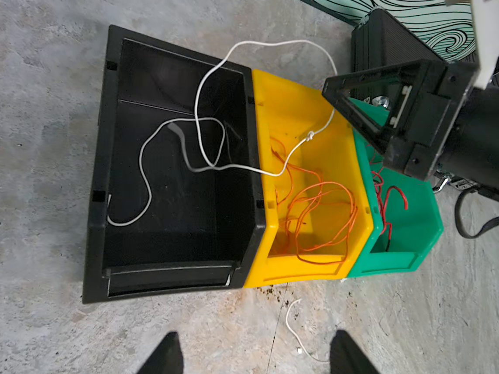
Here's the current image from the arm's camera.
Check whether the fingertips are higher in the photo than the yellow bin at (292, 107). No.
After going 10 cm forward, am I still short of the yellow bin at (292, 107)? Yes
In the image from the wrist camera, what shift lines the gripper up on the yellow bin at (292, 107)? The end effector points straight at the yellow bin at (292, 107) after shifting 4.4 cm to the right and 0.5 cm up.
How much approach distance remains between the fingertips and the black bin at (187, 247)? Measured along the approach axis, the fingertips are short of the black bin at (187, 247) by 15.0 cm.
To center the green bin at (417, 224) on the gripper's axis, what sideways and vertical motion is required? Aligning the claw with the green bin at (417, 224) in the gripper's frame takes 20.4 cm to the right and 12.7 cm down.
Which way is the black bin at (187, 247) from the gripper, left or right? For alignment with the black bin at (187, 247), the direction of travel is left.
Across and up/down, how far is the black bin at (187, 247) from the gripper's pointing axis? In the gripper's own frame, pointing the fingers straight at the black bin at (187, 247) calls for a shift of 5.9 cm to the left and 8.8 cm down.
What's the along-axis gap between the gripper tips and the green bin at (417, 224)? Along the tool axis, the green bin at (417, 224) sits beyond the tool tip by 23.5 cm.
